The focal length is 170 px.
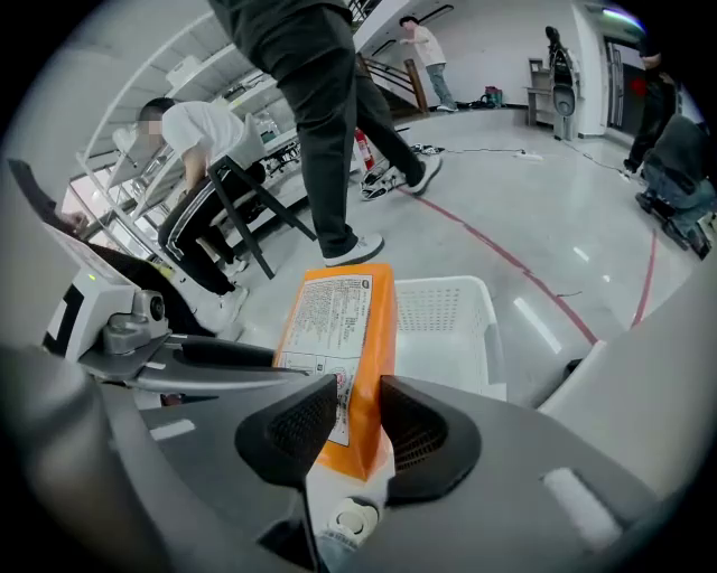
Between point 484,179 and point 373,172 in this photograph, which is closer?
point 484,179

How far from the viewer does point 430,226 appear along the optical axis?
660 millimetres

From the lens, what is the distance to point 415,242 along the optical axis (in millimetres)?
639

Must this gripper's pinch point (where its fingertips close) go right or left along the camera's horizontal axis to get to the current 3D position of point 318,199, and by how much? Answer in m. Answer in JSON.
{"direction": "left", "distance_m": 0.111}

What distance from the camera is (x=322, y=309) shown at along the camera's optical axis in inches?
5.37

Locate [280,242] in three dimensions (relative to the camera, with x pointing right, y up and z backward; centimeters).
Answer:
(-57.2, 36.5, -116.0)

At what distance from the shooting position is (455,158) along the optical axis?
3.347 ft

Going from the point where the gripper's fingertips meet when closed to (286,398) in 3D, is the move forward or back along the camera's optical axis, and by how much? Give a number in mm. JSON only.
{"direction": "back", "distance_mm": 39}

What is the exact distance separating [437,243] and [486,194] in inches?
18.17

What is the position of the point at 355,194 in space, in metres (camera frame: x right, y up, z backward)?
(-0.020, 0.732, -1.167)

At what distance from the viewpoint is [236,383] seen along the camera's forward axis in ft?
0.241

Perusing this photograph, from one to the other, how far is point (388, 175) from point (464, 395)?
3.853 ft

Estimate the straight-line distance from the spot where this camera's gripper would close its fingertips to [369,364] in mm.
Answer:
15

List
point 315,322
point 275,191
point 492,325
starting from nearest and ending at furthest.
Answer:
point 315,322 → point 492,325 → point 275,191

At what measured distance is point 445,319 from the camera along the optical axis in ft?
1.134

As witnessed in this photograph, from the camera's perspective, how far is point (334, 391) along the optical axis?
98 mm

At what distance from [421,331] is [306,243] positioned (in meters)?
0.846

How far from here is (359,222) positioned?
0.889 m

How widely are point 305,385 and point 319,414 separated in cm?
1.9

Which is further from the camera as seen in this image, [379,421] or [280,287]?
[280,287]

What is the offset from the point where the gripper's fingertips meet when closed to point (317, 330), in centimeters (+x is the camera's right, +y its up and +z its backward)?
(-2.5, 2.2, -2.3)

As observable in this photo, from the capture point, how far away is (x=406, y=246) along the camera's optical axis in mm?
642

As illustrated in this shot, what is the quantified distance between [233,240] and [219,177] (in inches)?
35.74

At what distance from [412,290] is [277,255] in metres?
1.018

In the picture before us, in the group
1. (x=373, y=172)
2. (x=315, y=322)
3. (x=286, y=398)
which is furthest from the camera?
(x=373, y=172)

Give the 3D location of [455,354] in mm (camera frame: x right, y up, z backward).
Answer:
(227, -147, -353)

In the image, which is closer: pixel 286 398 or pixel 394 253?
pixel 286 398
